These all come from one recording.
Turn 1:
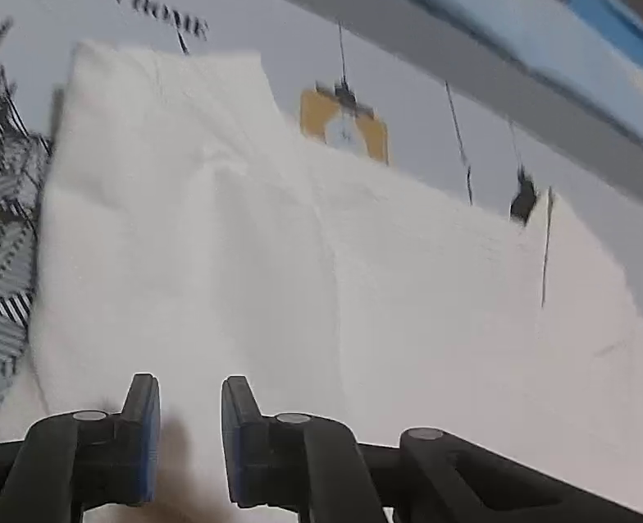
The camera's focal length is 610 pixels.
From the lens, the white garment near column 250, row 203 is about 0.280m away.
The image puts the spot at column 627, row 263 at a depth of 0.485m.
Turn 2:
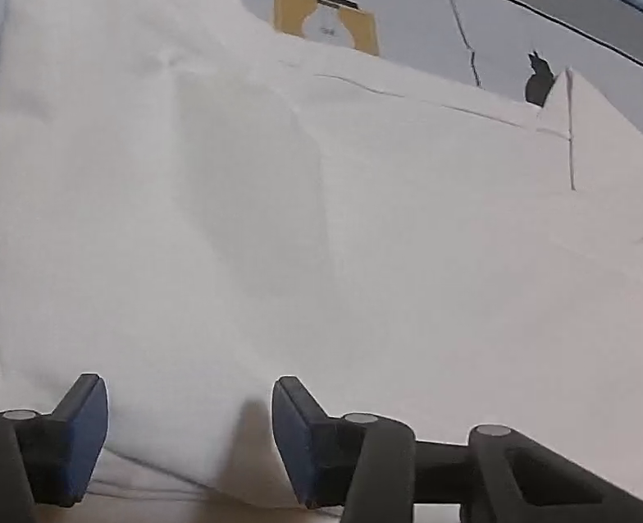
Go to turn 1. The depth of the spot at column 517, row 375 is 0.337m.
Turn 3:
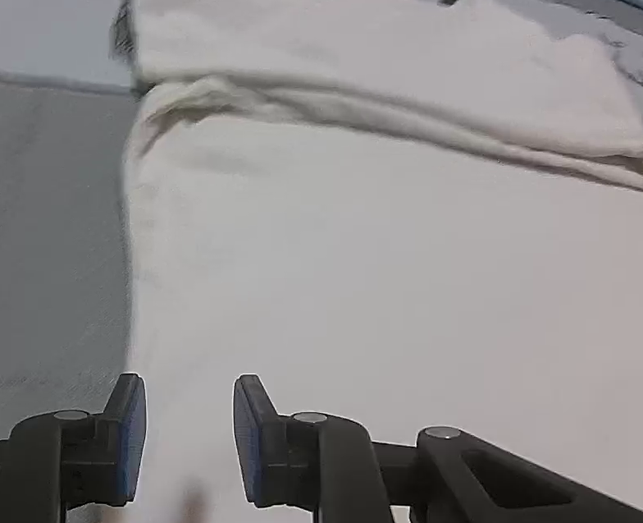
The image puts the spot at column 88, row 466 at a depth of 0.091m.
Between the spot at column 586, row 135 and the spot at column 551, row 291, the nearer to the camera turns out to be the spot at column 551, row 291.
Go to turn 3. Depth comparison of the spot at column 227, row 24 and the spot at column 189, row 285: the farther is the spot at column 227, row 24.
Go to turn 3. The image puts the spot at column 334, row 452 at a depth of 0.095m.
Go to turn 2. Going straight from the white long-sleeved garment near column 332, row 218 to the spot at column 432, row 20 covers 0.176m.
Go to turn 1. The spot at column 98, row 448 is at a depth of 0.094m.
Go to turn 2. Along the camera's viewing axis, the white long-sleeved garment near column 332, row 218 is 0.255m out.
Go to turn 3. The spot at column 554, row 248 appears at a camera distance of 0.384m.
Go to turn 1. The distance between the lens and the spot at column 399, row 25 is 0.448m.
